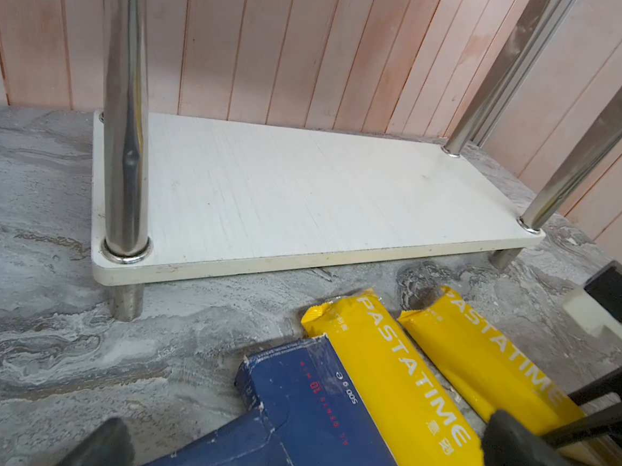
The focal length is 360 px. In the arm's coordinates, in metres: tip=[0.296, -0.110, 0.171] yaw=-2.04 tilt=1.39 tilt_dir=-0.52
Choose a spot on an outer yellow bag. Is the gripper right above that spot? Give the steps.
Outer yellow bag: pixel (432, 442)
Where the gripper would land: below the picture
Gap right in the picture ≈ 0.131 m
Gap up in the picture ≈ 0.069 m
Picture right, in the arm's axes = (cos(yaw), sin(yaw)) = (cos(-2.04), sin(-2.04)) = (-0.452, -0.892)
Picture up, in the arm's axes = (-sin(yaw), cos(yaw)) = (0.892, -0.452)
Move = gap right × picture right + gap up × picture up = 0.131 × (-0.452, -0.892) + 0.069 × (0.892, -0.452) = (0.002, -0.148) m
New position = tip + move = (0.296, -0.110) + (0.002, -0.148) = (0.298, -0.258) m
Length of the move = √(0.002² + (-0.148)²) = 0.148 m
Lined up (within 0.02 m)? 0.148 ≥ 0.02, so no
